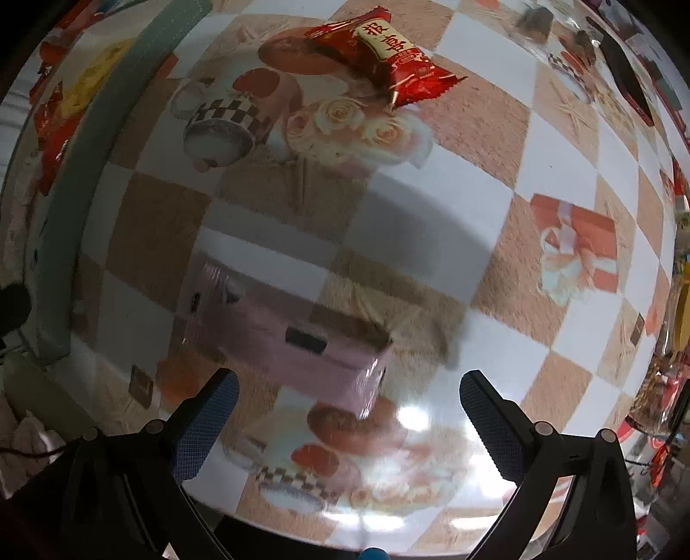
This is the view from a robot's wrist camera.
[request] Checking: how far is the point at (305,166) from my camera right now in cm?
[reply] From where the picture was taken, the point at (305,166) is about 12.2 cm away.
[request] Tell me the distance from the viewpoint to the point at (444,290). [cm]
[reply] The photo places the point at (444,290) at a depth of 13.0 cm.
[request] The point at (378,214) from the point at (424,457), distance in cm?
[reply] The point at (424,457) lies at a distance from the point at (378,214) of about 15.0 cm.
